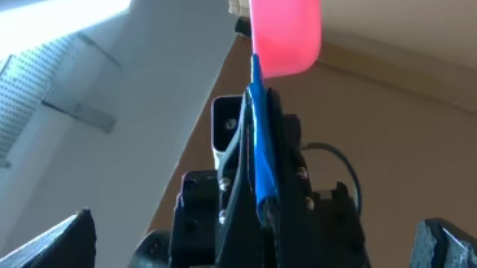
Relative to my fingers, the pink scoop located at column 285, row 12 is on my right.
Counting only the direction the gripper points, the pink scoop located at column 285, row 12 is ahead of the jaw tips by 12.8 cm.
